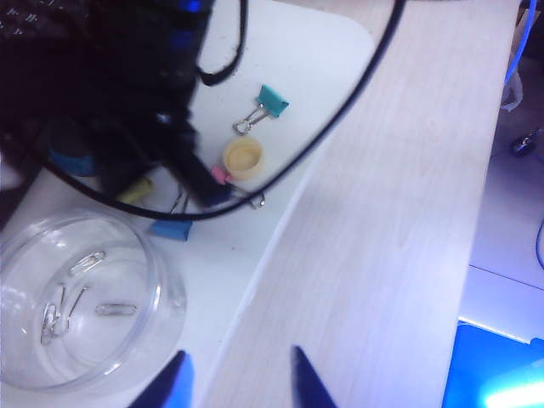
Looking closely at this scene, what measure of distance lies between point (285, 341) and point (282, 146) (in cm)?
15.8

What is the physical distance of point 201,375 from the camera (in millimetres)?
249

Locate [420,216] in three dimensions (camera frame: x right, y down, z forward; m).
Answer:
(0.128, 0.010, 0.351)

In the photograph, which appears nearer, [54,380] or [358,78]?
[54,380]

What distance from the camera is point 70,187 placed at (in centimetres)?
31.1

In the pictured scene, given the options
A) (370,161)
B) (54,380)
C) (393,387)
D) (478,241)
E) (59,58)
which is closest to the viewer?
(59,58)

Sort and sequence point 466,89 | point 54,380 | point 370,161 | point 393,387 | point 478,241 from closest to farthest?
point 54,380
point 393,387
point 370,161
point 466,89
point 478,241

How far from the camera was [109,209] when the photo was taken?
300 millimetres

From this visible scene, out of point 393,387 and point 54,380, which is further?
point 393,387

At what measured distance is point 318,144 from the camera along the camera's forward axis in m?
0.319

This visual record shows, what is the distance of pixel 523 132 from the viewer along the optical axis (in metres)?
1.345

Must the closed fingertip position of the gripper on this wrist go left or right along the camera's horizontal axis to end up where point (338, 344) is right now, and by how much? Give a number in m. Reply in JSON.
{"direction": "right", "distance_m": 0.056}

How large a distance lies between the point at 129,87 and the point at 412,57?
34.1 centimetres

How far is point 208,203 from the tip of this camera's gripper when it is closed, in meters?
0.113

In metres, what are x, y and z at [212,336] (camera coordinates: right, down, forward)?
(-0.045, 0.088, 0.259)

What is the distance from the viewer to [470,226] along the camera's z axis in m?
0.346

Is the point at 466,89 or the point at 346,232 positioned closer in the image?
the point at 346,232

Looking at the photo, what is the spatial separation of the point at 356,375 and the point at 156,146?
224mm

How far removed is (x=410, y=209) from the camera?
13.93 inches

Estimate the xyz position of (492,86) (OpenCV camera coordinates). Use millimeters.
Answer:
(226, -126, 411)

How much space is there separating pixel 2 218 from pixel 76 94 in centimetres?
16.3

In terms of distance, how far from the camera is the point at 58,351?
25.7 cm

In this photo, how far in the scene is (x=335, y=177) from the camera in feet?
1.215

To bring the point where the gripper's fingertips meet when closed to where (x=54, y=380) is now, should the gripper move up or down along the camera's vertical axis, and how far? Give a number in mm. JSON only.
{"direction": "down", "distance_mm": 75}

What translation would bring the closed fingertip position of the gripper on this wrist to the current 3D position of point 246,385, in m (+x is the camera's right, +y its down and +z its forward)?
(-0.016, 0.100, 0.202)

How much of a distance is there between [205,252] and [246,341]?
84mm

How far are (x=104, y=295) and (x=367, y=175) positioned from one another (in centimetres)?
24.6
